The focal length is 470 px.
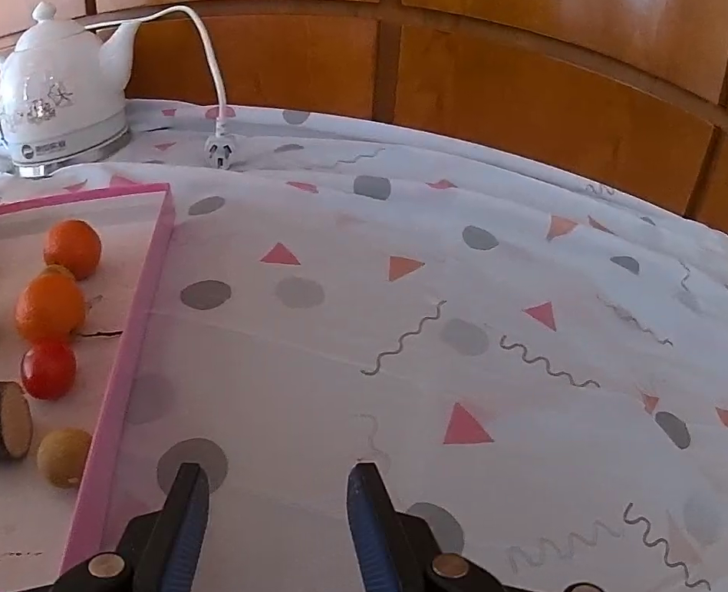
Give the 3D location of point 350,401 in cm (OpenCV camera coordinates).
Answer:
(-0.6, 5.1, 22.4)

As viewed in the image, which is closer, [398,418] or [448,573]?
[448,573]

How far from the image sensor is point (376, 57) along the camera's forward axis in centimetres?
46.3

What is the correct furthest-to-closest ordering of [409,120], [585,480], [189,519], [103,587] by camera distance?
[409,120], [585,480], [189,519], [103,587]

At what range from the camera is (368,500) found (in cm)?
9.8

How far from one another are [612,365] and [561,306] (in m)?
0.059

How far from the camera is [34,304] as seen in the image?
0.645ft

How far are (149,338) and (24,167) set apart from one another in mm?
354

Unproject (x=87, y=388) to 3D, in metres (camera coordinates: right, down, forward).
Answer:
(-0.134, 0.044, 0.198)

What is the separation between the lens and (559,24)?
0.396 meters

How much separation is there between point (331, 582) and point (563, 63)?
49.3 centimetres

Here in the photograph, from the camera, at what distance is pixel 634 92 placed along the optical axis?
0.412m

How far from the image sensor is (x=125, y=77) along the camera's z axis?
0.433 meters

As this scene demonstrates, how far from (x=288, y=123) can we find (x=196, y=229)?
219mm

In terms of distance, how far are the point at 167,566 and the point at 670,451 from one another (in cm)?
27.3

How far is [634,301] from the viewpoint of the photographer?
0.340 meters

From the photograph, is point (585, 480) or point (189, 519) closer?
point (189, 519)

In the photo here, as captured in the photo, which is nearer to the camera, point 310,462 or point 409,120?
point 310,462

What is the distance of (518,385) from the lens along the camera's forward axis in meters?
0.252

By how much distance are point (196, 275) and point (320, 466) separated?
0.155 m

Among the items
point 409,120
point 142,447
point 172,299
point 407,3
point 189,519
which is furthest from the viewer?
point 409,120

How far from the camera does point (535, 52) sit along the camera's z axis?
1.382 feet

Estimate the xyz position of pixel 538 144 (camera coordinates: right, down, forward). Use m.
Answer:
(0.195, -0.167, 0.476)
